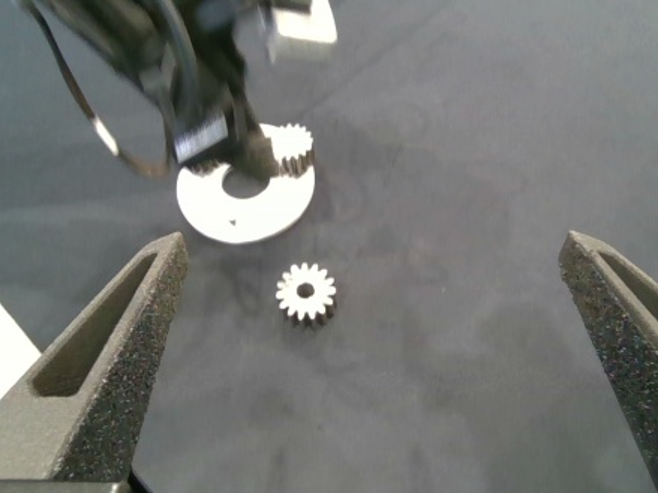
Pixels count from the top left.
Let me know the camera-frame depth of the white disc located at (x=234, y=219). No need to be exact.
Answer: 47 cm
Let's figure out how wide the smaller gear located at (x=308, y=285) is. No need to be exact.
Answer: 5 cm
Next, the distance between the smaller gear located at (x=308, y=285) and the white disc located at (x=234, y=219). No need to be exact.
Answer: 10 cm
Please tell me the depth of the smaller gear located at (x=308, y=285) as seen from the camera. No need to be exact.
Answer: 43 cm
